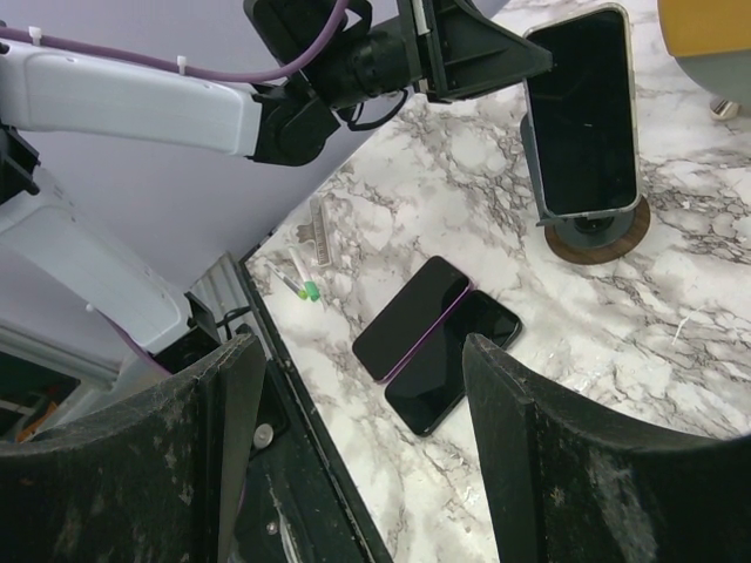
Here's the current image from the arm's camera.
(1) Putting the brown disc and the phone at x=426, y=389 in a lunchbox without changing their sideways order in the image, on which side does the phone end up: left or right?
Solution: Left
(2) If this image were mirrored left-to-right, would the phone then be to the left or right of the brown disc?
Solution: Right
(3) If you swept your eyes up from the bottom edge of the picture, which of the phone or the brown disc would you come to first?
Solution: The phone
